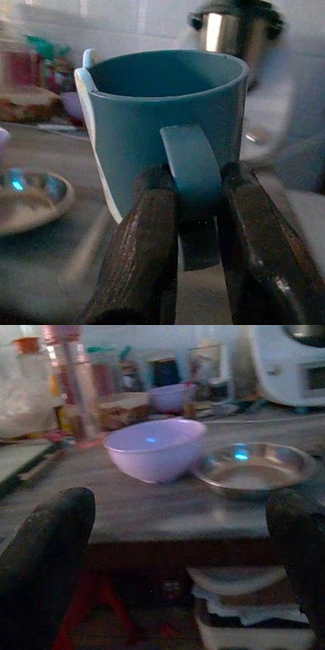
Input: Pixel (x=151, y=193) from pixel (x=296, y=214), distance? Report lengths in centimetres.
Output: 38.9 centimeters
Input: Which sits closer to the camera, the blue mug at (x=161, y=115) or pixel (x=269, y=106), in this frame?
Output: The blue mug at (x=161, y=115) is nearer the lens.
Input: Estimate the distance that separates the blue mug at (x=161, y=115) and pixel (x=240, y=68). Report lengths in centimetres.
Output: Approximately 5.1 centimeters.
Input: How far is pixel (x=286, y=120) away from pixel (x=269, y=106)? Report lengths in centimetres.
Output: Roughly 4.3 centimeters.
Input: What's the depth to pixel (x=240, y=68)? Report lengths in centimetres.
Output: Somewhere near 11.8 centimeters.
